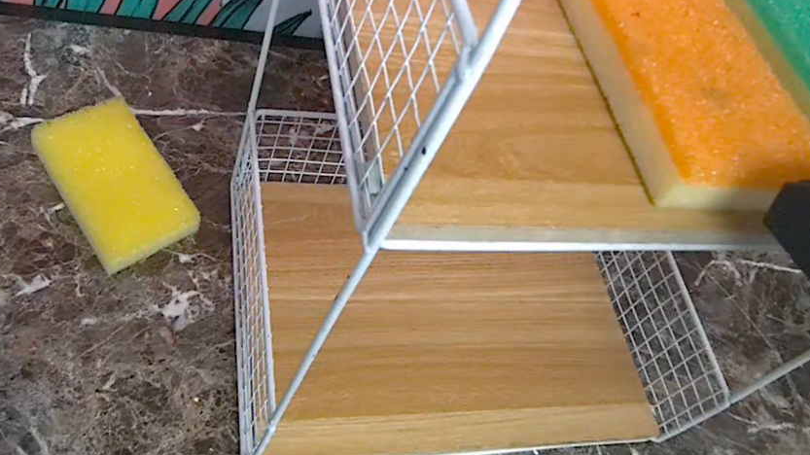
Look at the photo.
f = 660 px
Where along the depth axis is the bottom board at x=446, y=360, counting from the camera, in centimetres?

45 centimetres

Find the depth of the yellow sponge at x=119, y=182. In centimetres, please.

45 centimetres

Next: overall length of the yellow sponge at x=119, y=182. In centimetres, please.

12 centimetres

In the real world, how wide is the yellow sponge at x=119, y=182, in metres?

0.07 metres

